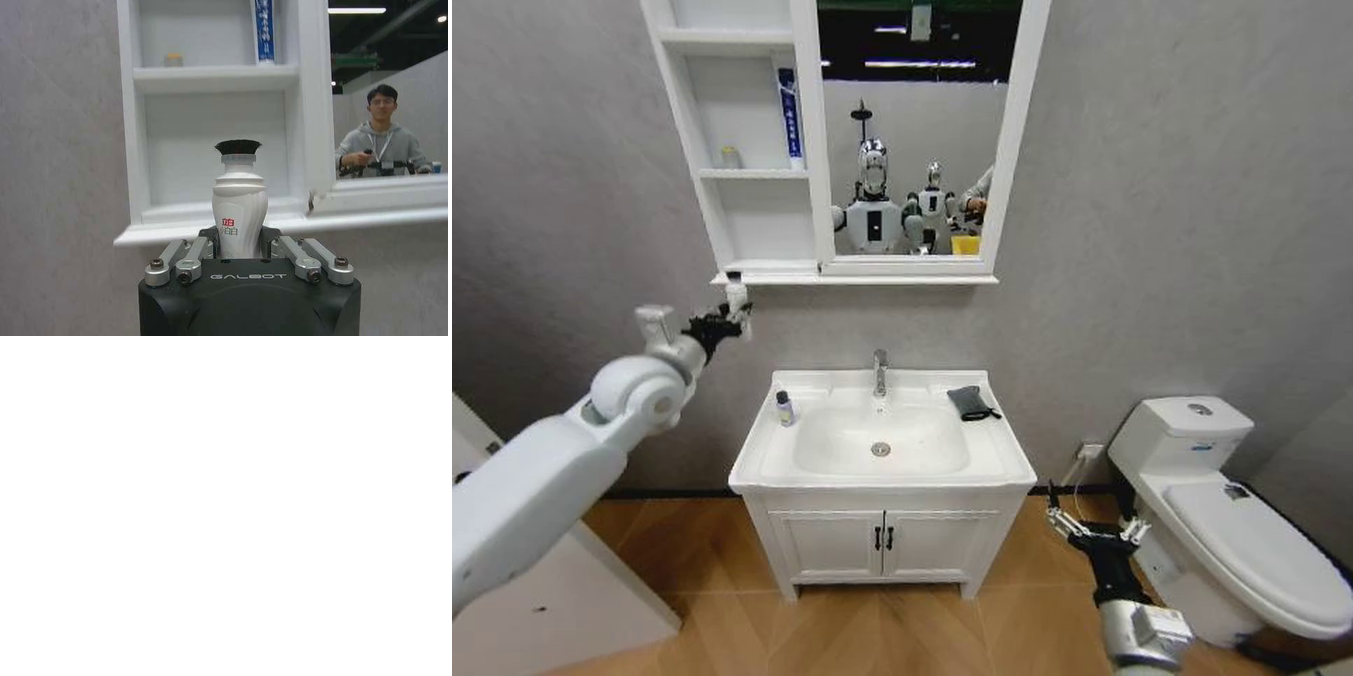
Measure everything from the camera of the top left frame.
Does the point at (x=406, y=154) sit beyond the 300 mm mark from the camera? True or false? true
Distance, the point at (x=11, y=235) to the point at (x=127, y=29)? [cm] Straight line: 43 cm.
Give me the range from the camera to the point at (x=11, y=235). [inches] Somewhere near 20 in.
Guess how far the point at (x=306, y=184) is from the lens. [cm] 43 cm, roughly.
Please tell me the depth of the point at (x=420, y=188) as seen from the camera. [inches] It's 18 in away.
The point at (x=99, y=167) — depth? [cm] Roughly 51 cm.
